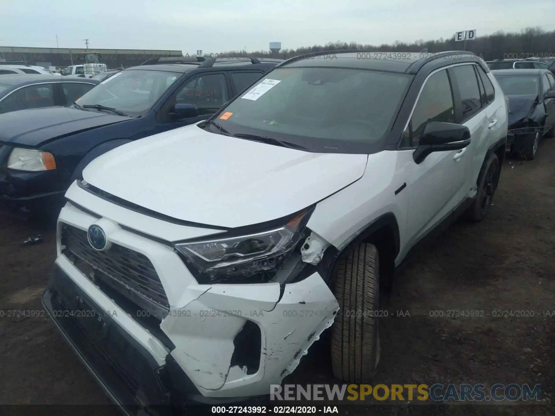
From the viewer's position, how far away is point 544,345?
111 inches

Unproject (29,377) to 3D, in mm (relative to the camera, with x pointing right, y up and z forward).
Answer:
(-1448, -987, 2500)

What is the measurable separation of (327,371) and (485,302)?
60.9 inches

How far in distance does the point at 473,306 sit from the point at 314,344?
5.18 feet

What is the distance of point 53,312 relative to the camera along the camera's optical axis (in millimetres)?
2373

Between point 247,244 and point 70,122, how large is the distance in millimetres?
3439

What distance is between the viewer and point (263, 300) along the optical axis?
5.79 feet

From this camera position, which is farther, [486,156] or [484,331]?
[486,156]

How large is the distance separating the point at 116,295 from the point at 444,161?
2381 millimetres

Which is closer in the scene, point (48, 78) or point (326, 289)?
point (326, 289)

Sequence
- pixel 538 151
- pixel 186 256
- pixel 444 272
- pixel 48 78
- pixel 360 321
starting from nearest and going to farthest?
pixel 186 256 → pixel 360 321 → pixel 444 272 → pixel 48 78 → pixel 538 151

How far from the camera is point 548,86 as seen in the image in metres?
8.33

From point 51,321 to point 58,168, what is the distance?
170cm

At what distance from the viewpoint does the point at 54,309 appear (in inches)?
93.7

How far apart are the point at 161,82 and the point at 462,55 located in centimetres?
327

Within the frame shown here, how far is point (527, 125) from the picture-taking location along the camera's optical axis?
7.17 m

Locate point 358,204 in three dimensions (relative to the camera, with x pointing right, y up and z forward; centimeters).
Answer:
(41, 2, 220)

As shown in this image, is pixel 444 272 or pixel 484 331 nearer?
pixel 484 331

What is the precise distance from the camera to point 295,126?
2.91 metres

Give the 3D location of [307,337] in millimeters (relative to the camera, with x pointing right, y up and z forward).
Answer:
(132, -579, 1909)

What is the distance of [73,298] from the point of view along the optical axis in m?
2.23

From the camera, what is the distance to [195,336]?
175 centimetres

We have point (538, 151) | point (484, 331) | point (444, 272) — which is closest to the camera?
point (484, 331)
